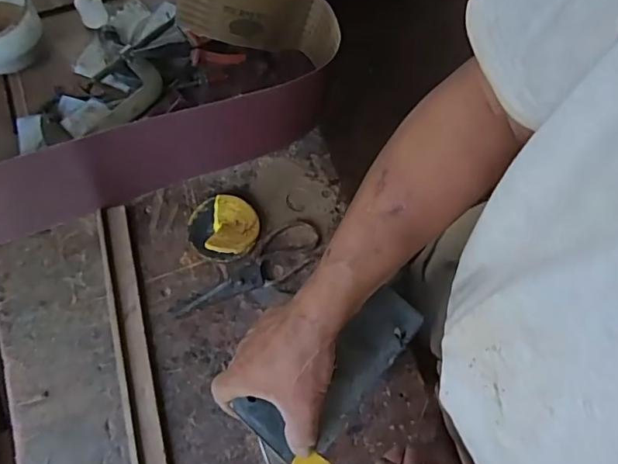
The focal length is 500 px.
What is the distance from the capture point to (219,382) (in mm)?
455

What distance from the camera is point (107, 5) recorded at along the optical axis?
77.5cm

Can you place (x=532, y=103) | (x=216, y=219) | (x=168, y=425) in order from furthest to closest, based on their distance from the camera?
(x=216, y=219) → (x=168, y=425) → (x=532, y=103)

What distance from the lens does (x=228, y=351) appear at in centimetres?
62.9

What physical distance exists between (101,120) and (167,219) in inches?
6.83

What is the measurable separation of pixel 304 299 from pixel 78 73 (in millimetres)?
558

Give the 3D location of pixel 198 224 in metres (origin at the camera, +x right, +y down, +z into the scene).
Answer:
(-0.148, -0.011, 0.675)

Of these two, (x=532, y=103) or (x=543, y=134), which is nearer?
(x=543, y=134)

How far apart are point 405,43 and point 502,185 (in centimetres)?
170.9

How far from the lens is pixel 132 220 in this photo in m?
0.669

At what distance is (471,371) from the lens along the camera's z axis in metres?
0.350

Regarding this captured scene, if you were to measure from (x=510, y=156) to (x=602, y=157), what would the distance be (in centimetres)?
12.7

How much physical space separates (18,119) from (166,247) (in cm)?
29.2

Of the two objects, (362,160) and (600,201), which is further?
(362,160)

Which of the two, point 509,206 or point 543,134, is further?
point 509,206

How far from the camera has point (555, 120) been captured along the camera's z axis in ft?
0.884

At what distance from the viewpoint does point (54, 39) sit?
0.750 metres

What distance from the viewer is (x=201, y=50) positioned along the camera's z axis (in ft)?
2.348

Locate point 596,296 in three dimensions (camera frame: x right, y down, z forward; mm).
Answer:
(141, 31, 243)

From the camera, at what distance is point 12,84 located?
72.7 centimetres

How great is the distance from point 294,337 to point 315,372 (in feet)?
0.109

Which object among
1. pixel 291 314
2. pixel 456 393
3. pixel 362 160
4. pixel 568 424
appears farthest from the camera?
pixel 362 160

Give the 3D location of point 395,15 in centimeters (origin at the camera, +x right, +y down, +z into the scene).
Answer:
(32.4, -81.3, 182.0)
